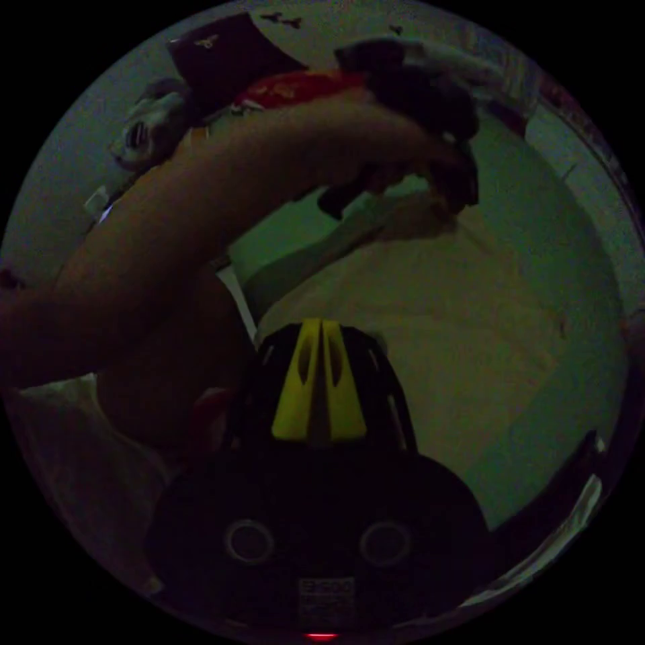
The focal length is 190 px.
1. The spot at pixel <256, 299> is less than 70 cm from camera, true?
yes
